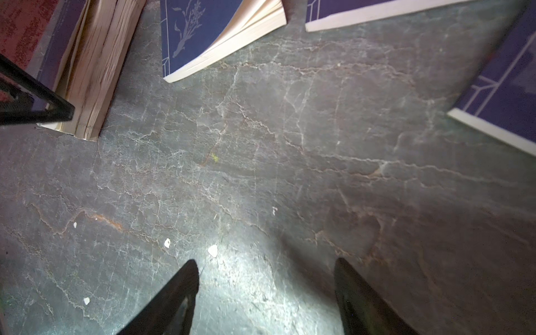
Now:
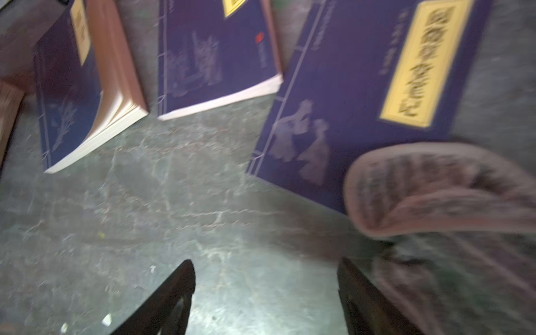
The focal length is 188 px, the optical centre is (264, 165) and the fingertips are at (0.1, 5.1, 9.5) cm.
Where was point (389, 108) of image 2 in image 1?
out of view
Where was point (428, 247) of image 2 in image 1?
out of view
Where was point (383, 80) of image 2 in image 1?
out of view
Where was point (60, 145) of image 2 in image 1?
[182, 51]
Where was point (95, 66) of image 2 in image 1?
out of view
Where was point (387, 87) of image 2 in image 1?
out of view
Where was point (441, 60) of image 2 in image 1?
out of view
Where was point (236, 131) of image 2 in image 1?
[427, 52]
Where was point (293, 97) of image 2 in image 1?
out of view
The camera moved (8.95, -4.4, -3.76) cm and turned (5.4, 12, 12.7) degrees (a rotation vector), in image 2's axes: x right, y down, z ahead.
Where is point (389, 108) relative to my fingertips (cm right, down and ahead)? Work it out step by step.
In image 1: out of view, so can't triangulate
Depth by eye ≈ 15.1 cm
Right of the camera ≈ 10.1 cm
Down from the camera ≈ -4.3 cm
From the fingertips = (right, down, depth) − fingertips = (10.1, -4.3, 15.1) − (0.1, 5.1, 9.5) = (10.0, -9.4, 5.6) cm
Between the fingers? no
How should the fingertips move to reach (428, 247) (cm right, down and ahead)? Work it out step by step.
In image 1: out of view, so can't triangulate
Depth by eye ≈ 11.0 cm
Right of the camera ≈ 9.6 cm
Down from the camera ≈ 4.5 cm
From the fingertips = (right, down, depth) − fingertips = (9.6, 4.5, 11.0) − (0.1, 5.1, 9.5) = (9.5, -0.6, 1.5) cm
Between the fingers? no
